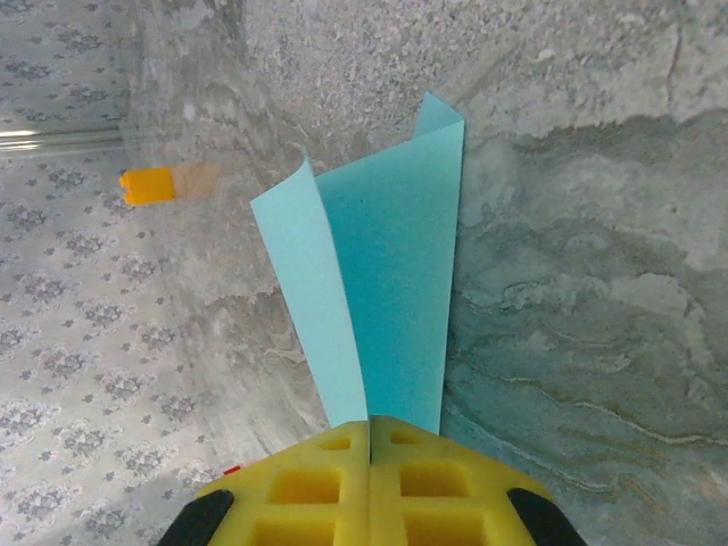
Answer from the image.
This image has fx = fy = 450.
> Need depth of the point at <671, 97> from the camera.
About 6.6 cm.
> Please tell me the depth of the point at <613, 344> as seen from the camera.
About 8.4 cm.
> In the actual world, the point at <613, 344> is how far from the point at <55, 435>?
About 74.0 cm.
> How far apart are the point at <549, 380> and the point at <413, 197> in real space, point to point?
About 5.4 cm.
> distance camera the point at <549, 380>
About 9.9 cm.
